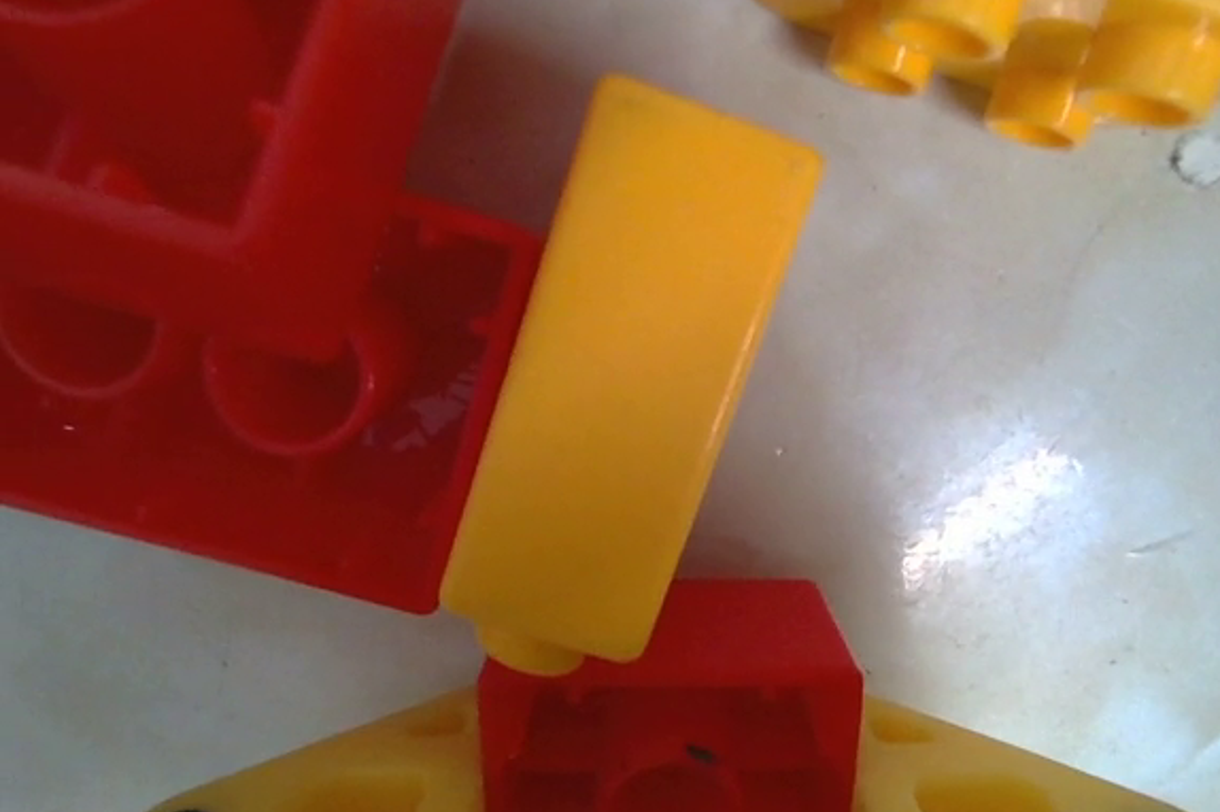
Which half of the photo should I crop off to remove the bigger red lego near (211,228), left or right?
left

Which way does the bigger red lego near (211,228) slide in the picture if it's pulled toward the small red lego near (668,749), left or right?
right

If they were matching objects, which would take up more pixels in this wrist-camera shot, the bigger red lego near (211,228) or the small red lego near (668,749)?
the bigger red lego

